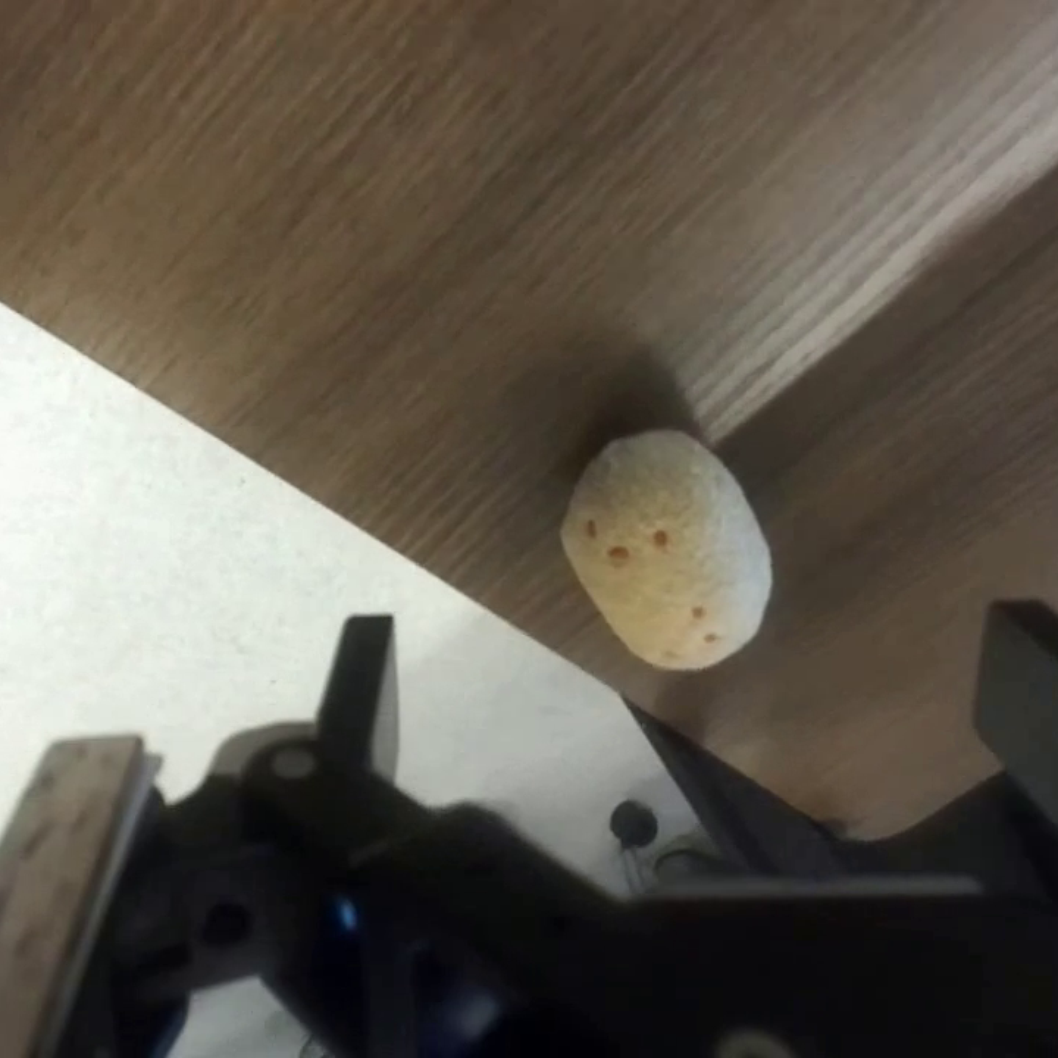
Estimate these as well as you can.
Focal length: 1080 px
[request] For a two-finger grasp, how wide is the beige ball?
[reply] 3.8 centimetres.
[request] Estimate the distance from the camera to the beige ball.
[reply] 21.2 centimetres.
